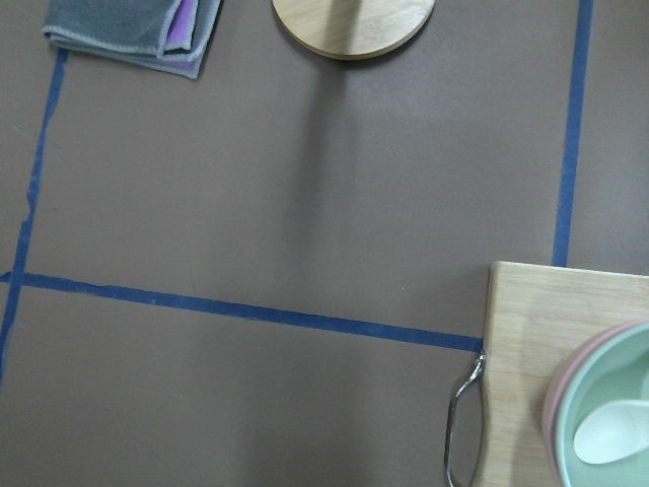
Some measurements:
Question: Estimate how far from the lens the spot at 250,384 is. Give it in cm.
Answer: Depth: 34.2 centimetres.

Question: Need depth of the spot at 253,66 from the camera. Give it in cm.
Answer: That's 36.5 centimetres.

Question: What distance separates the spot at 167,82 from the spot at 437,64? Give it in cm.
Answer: Roughly 20.9 centimetres.

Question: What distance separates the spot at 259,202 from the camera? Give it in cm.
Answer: I'd say 35.4 centimetres.

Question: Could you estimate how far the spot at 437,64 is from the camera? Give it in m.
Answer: That's 0.351 metres.

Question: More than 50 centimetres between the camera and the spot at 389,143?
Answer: Nope.

